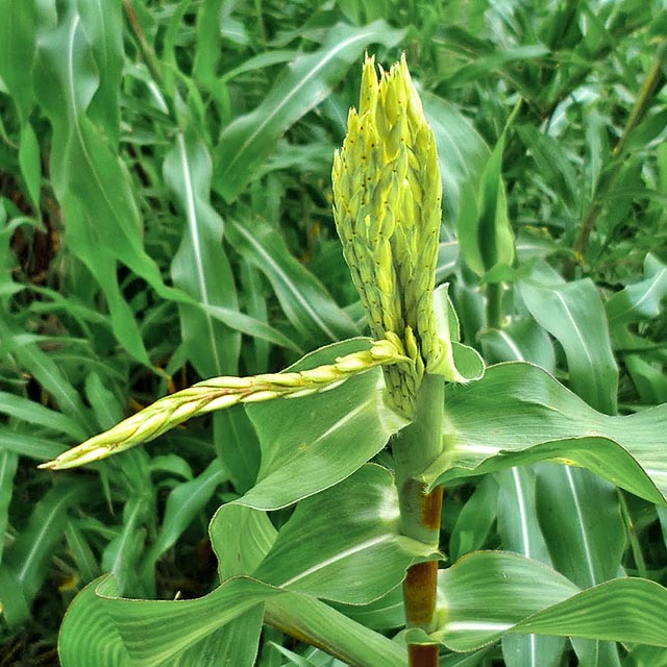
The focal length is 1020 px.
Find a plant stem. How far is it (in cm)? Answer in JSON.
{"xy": [617, 152], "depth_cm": 121.4}
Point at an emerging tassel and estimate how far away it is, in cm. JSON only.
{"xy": [392, 222], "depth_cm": 54.5}
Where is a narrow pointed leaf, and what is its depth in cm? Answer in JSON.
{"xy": [201, 260], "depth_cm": 107.8}
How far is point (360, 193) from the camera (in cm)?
54.3
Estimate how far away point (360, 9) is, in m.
1.286
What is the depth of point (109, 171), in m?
0.966
